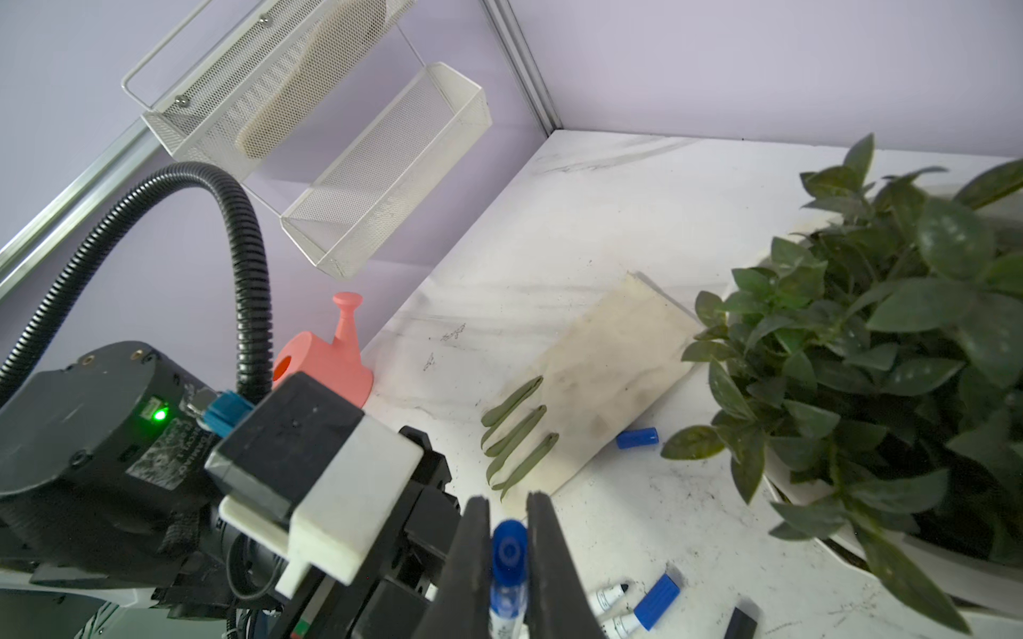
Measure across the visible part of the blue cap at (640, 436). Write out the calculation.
Real size ≈ 3.5 cm
Edge pixels: (616, 441), (657, 434)
Size in the image = √((657 - 616)² + (441 - 434)²) = 42 px
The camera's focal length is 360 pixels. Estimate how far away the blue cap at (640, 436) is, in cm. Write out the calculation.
Distance = focal length × real size / size in the image = 360 × 3.5 / 42 = 30.0 cm
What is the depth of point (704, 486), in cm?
27.7
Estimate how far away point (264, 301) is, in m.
0.11
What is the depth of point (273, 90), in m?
0.39
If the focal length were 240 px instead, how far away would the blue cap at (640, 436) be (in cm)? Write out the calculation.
Distance = focal length × real size / size in the image = 240 × 3.5 / 42 = 20.0 cm
